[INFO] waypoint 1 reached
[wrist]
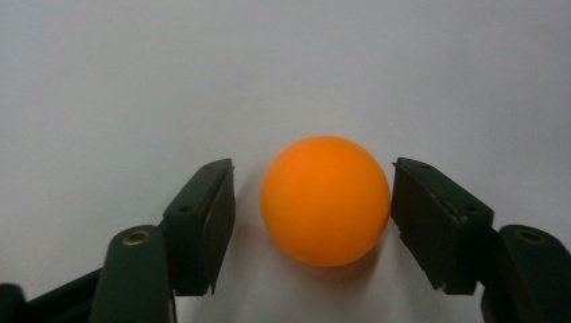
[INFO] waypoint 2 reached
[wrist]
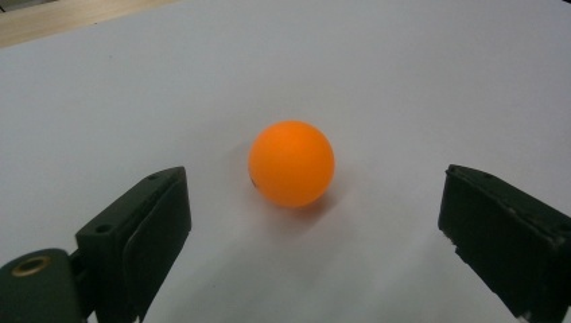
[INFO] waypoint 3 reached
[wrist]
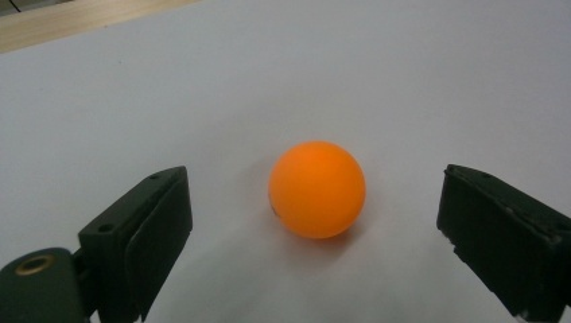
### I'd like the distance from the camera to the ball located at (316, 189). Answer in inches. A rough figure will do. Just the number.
4

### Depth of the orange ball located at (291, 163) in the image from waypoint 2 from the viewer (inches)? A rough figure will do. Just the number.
5

